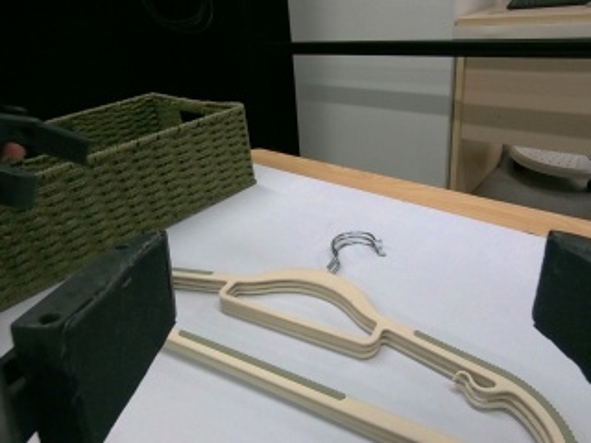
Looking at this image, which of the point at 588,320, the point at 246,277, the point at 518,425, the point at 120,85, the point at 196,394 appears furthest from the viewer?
the point at 120,85

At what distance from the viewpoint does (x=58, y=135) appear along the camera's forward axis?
331mm

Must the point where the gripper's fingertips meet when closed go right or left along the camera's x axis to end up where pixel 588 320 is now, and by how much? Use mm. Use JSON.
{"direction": "right", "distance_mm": 45}

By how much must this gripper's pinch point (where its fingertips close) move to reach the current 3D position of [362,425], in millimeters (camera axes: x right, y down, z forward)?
(29, 126, 146)

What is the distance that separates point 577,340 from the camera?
0.267ft

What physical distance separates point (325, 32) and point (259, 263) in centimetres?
141.0

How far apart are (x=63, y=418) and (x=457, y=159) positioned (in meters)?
1.642

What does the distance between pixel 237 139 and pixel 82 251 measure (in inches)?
9.64

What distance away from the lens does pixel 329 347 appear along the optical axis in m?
0.319

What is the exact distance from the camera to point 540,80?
1.252 m

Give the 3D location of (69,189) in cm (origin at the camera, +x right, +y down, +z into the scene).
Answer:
(-23.7, -3.4, 43.4)

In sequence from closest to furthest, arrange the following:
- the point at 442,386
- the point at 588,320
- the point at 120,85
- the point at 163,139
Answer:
the point at 588,320 < the point at 442,386 < the point at 163,139 < the point at 120,85

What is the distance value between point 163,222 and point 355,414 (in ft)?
1.175

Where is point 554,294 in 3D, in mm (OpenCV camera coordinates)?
(59, 16, 87)

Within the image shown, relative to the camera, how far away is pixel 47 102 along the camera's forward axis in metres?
1.072

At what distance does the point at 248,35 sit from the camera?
1459 millimetres

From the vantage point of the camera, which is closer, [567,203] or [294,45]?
[294,45]

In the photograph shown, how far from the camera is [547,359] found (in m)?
0.280

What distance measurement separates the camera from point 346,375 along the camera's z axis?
0.294 meters

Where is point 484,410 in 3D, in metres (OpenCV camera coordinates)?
(0.124, 0.124, 0.254)

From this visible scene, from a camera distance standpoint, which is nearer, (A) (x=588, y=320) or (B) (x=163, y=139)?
(A) (x=588, y=320)

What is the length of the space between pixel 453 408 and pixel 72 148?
0.349m

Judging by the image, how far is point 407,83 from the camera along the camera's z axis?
1505 millimetres

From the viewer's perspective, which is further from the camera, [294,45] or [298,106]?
[298,106]

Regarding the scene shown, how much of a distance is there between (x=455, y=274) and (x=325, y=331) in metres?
0.144

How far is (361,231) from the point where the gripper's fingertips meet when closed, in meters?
0.358

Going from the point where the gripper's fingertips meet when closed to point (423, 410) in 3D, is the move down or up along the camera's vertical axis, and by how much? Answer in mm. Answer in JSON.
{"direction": "down", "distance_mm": 119}
